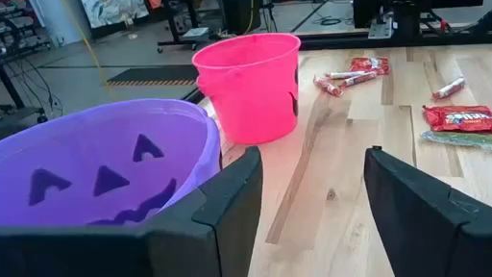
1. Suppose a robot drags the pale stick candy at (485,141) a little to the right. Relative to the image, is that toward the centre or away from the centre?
Away from the centre.
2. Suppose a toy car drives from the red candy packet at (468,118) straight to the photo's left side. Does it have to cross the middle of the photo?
Yes.
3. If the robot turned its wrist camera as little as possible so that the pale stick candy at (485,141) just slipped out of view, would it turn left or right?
Left.
